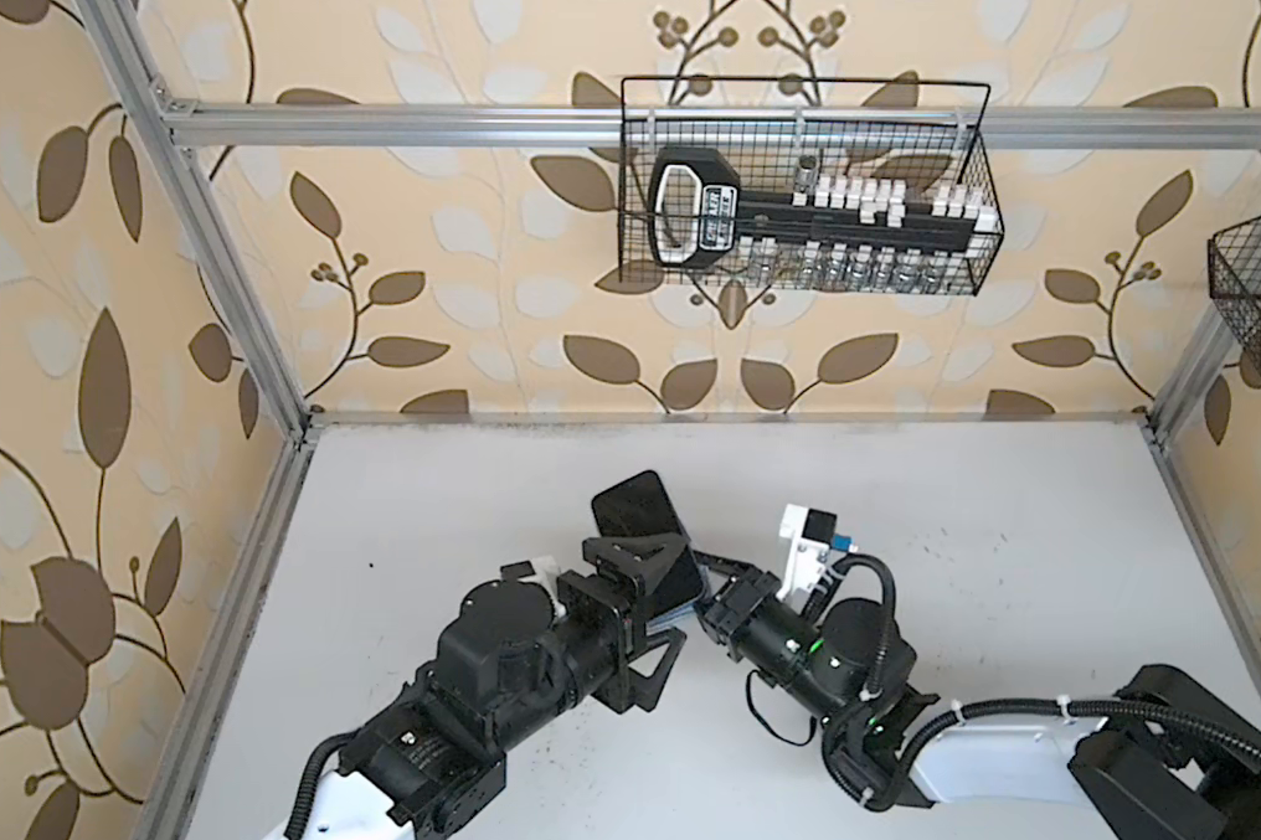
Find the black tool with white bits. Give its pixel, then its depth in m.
(834, 227), 0.839 m
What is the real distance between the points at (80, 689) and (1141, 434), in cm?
125.6
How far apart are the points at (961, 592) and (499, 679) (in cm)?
66.9
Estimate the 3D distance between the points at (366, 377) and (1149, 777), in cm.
104.1
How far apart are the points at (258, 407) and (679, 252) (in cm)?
65.5
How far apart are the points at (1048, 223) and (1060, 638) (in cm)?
46.8
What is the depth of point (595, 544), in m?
0.67
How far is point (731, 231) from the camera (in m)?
0.86
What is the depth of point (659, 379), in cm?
121.9
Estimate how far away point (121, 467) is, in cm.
89.6
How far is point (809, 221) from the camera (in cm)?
84.4
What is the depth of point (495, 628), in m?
0.55
